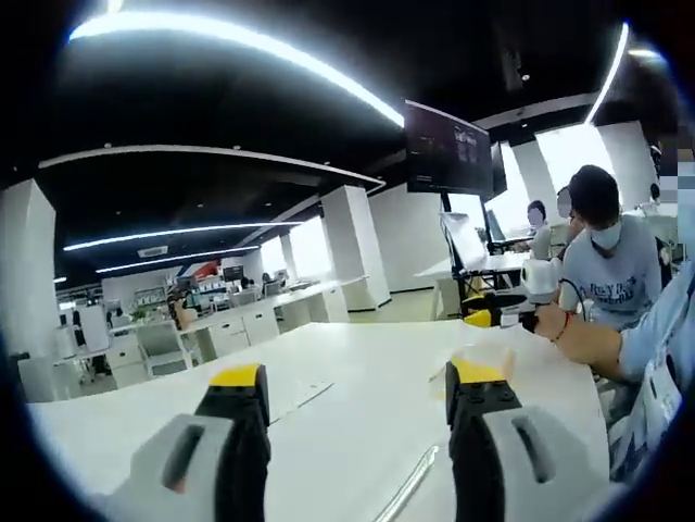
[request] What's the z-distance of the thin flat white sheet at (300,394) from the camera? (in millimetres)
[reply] 477
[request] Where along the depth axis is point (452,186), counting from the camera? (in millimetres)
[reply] 845
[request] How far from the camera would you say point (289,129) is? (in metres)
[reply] 2.575
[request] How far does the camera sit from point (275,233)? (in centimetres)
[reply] 603.8
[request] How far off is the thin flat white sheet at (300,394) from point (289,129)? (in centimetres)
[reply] 299.7
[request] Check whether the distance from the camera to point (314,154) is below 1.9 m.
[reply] no
